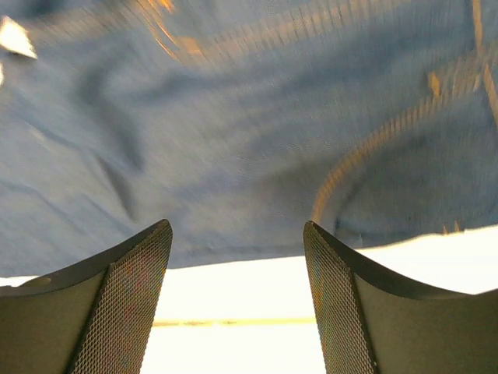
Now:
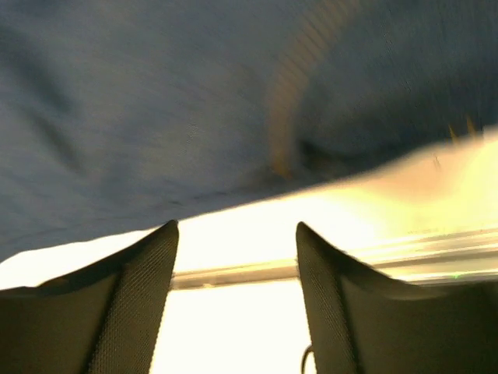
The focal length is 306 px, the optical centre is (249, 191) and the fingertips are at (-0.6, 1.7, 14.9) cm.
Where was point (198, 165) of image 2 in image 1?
[243, 225]
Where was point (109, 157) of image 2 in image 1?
[165, 209]
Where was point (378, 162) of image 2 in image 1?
[388, 242]
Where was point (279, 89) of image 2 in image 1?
[326, 183]
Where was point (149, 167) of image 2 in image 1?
[197, 221]
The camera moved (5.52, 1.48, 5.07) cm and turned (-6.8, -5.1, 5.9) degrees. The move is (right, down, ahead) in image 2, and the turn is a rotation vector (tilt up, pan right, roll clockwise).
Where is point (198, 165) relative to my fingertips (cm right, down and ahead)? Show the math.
Match in image 1: (243, 225)
Lens distortion: small
With the camera's turn undone = (243, 225) rotated by (6.8, 5.1, -5.9) degrees = (272, 188)
Shift in x = 272 - 198 = 74 px
Pixels from centre = 272 - 249 = 23 px
Depth = (focal length × move right - pixels from centre × move ahead) / shift = (306 × 5.52 - 23 × 5.07) / 74 = (1689.12 - 116.61) / 74 = 1572.51 / 74 = 21.3 cm
Right of the camera = (x - centre x) × depth / focal length = (198 - 249) × 21.3 / 306 = -3.5 cm
Down from the camera = (y - centre y) × depth / focal length = (165 - 191) × 21.3 / 306 = -1.8 cm
Offset = (right, down, depth) - fingertips = (-3.5, -1.8, 21.3) - (-0.6, 1.7, 14.9) = (-2.9, -3.5, 6.4) cm
Between the fingers? no
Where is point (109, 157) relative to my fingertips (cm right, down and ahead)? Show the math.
Match in image 1: (165, 209)
Lens distortion: small
With the camera's turn undone = (165, 209) rotated by (6.8, 5.1, -5.9) degrees = (194, 180)
Shift in x = 194 - 109 = 85 px
Pixels from centre = 194 - 249 = -55 px
Depth = (focal length × move right - pixels from centre × move ahead) / shift = (306 × 5.52 - (-55) × 5.07) / 85 = (1689.12 - (-278.85)) / 85 = 1967.97 / 85 = 23.2 cm
Right of the camera = (x - centre x) × depth / focal length = (109 - 249) × 23.2 / 306 = -10.6 cm
Down from the camera = (y - centre y) × depth / focal length = (157 - 191) × 23.2 / 306 = -2.6 cm
Offset = (right, down, depth) - fingertips = (-10.6, -2.6, 23.2) - (-0.6, 1.7, 14.9) = (-10.0, -4.3, 8.3) cm
Between the fingers? no
